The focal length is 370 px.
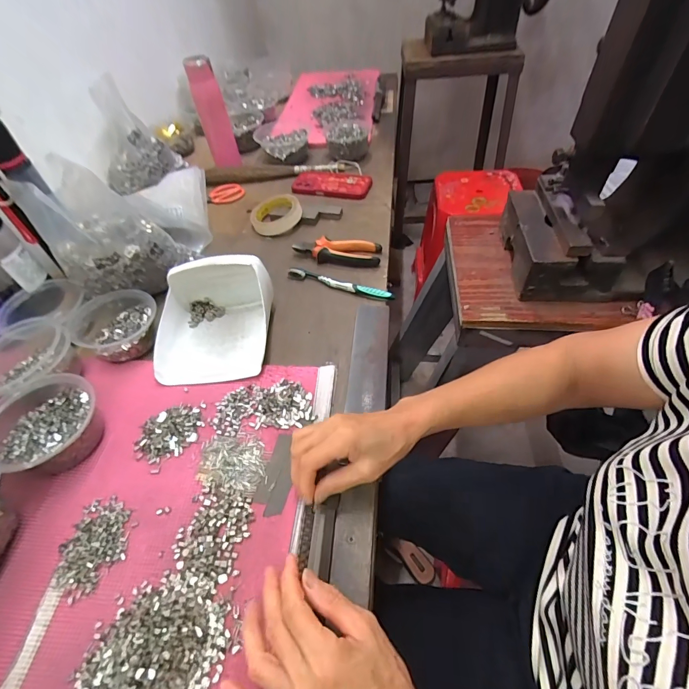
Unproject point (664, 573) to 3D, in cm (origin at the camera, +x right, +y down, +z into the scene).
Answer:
(20.1, 14.4, 23.3)

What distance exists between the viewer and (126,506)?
1.289ft

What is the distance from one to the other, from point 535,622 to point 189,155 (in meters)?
1.188

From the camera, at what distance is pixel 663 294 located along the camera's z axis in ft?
1.846

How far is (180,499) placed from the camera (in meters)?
0.396

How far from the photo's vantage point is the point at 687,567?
0.216 meters

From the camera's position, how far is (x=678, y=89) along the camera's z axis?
1.282ft

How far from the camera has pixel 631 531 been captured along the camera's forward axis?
26.3 centimetres

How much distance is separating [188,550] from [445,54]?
1604 mm

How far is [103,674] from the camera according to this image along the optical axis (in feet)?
0.962

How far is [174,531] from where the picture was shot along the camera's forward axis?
14.71 inches

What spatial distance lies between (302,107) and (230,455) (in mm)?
1084

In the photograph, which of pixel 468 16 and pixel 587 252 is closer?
pixel 587 252

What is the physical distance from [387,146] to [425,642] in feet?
3.300

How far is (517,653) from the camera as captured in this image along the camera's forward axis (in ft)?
1.385

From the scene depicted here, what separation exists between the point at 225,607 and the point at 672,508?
35.4cm

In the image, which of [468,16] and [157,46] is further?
[468,16]

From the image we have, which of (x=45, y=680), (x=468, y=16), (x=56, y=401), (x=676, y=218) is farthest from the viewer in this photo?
(x=468, y=16)

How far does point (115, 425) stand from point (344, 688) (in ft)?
1.227

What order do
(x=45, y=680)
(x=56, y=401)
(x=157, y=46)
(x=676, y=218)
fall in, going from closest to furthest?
1. (x=45, y=680)
2. (x=56, y=401)
3. (x=676, y=218)
4. (x=157, y=46)

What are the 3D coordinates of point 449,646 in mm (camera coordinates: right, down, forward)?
(131, 375, 461)

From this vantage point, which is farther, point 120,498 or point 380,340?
point 380,340

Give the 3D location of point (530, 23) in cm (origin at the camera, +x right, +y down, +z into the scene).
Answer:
(61.2, -105.4, 122.0)
